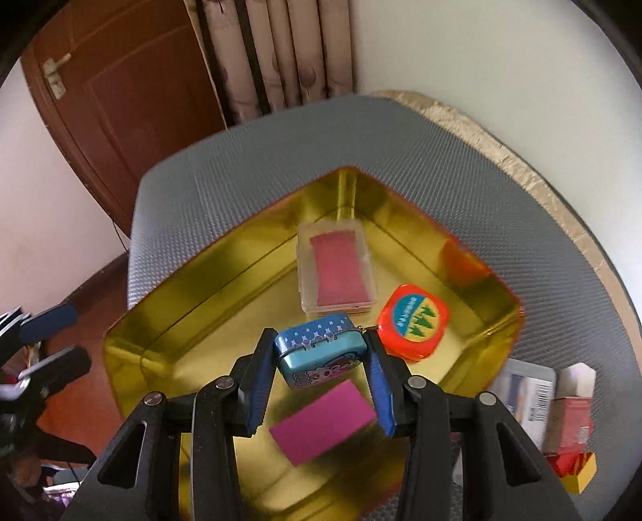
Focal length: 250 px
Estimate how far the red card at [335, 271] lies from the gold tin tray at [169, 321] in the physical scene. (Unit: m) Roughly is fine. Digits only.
0.13
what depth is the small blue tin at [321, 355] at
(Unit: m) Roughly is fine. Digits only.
0.10
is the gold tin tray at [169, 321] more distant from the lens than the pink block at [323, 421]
Yes.
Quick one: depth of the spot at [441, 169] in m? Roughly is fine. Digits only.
0.27
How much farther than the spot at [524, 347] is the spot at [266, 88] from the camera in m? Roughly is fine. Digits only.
0.41
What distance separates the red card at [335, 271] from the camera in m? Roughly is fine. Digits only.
0.17
